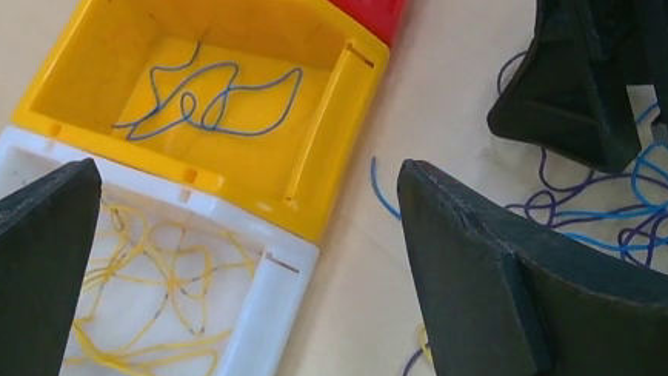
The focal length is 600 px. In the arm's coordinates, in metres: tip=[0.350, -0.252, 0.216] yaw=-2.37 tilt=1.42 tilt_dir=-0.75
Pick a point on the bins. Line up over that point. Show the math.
Bins: pixel (340, 99)
Where the gripper would land: (368, 317)
Gap right in the picture ~ 0.001 m
Gap up in the picture ~ 0.105 m
Picture right, in the arm's axes = (cos(yaw), sin(yaw)) = (cos(-2.37), sin(-2.37)) = (-0.717, -0.697)
Picture up, in the arm's axes = (-sin(yaw), cos(yaw)) = (0.697, -0.717)
Move = gap right * picture right + gap up * picture up = 0.001 * (-0.717, -0.697) + 0.105 * (0.697, -0.717) = (0.072, -0.076) m
New position = tip + move = (0.350, -0.252) + (0.072, -0.076) = (0.422, -0.328) m
Length of the move = sqrt(0.072**2 + (-0.076)**2) = 0.105 m
Lined up to begin with (within 0.02 m)? 0.105 >= 0.02, so no
